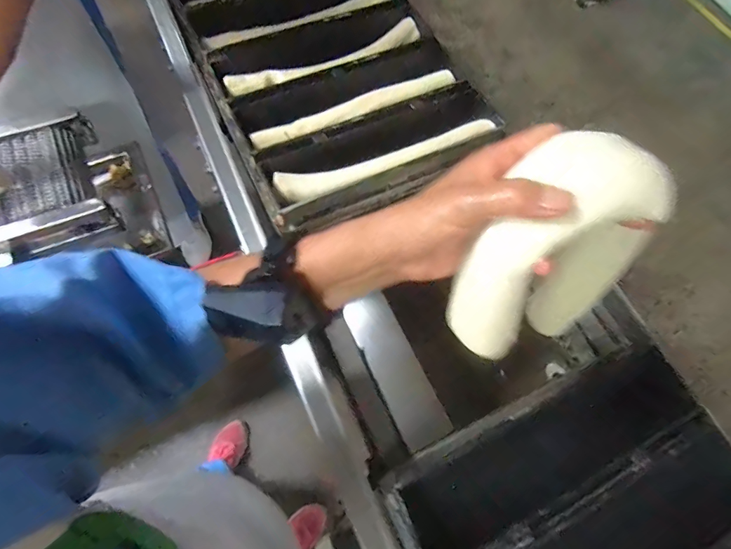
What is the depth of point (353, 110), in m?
0.62
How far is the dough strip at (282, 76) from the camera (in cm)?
66.7
